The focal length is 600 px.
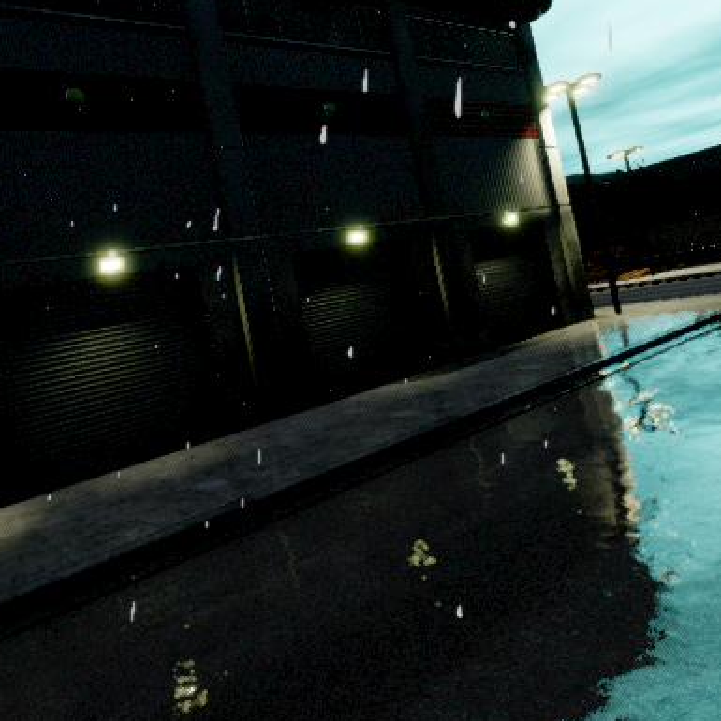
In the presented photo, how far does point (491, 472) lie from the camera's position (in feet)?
32.8

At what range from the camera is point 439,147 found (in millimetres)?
21460

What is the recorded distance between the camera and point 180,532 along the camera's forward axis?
861 centimetres

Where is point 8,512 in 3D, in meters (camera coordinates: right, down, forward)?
(-6.81, 2.90, 11.09)

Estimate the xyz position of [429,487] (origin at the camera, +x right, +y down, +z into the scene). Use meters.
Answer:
(0.94, 1.86, 9.73)

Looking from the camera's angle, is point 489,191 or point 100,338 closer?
point 100,338

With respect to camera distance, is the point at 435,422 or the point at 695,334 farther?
the point at 695,334

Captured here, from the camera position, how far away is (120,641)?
6.39m

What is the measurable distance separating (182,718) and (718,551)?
5.19m

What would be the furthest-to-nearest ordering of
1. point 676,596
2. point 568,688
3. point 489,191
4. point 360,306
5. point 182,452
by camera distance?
point 489,191, point 360,306, point 182,452, point 676,596, point 568,688

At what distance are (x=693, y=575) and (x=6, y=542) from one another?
9.21 meters

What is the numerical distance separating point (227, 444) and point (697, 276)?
38833 mm

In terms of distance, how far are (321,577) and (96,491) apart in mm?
6435

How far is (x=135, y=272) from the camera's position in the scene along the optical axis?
13717mm

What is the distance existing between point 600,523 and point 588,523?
115 millimetres

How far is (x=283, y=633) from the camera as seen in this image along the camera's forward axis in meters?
6.15

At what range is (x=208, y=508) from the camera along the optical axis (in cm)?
946

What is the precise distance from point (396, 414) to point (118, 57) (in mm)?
11093

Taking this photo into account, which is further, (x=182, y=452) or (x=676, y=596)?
(x=182, y=452)

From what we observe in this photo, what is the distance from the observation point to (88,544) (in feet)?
28.4

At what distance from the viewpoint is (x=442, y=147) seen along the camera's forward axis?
70.8 ft

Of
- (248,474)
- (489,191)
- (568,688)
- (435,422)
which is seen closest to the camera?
(568,688)

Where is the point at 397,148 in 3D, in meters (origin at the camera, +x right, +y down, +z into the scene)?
(1.16, -7.26, 20.04)
